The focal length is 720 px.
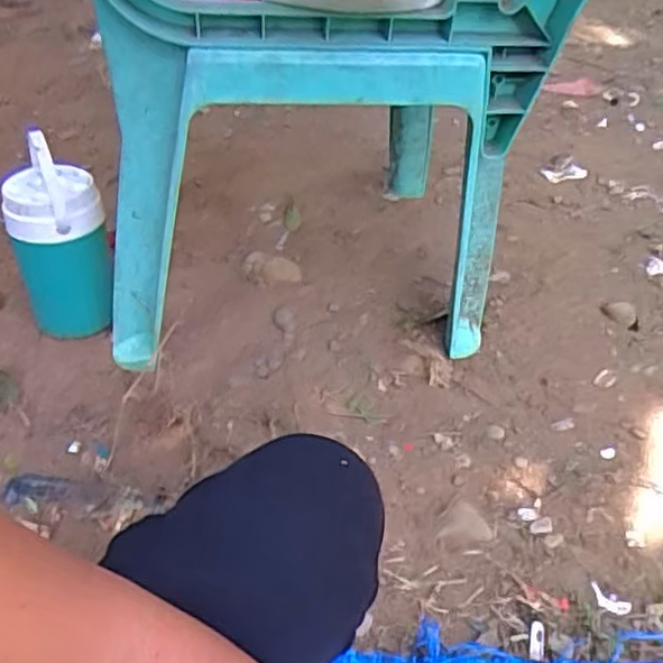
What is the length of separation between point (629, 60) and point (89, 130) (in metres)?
1.486

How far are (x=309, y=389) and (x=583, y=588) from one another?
1.254 ft

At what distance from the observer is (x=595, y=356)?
999 mm

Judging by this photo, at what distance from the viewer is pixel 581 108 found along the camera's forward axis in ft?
5.292

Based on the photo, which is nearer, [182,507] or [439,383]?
[182,507]

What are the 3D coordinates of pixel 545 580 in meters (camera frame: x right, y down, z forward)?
(0.217, 0.252, 0.734)

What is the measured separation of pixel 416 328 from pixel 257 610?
25.30 inches

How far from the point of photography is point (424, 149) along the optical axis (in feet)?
4.151

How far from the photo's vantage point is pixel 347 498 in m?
0.463

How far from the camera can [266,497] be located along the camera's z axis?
0.458 m

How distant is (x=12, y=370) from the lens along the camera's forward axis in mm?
922

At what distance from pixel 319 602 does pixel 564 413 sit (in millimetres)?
596

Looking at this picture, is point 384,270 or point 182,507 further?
point 384,270

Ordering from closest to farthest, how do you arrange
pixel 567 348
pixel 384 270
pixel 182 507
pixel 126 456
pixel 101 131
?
pixel 182 507
pixel 126 456
pixel 567 348
pixel 384 270
pixel 101 131

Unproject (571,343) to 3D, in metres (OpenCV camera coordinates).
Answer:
(0.338, 0.017, 1.014)

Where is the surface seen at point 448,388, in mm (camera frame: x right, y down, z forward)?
(150, 74, 931)

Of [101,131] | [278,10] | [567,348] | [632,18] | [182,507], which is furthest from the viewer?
[632,18]

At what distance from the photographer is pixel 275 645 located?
15.99 inches

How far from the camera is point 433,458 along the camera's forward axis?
0.849 metres

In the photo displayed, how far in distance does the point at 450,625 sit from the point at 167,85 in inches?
23.15

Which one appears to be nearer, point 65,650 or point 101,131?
point 65,650

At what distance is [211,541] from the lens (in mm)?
435

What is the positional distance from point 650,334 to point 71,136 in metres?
1.185
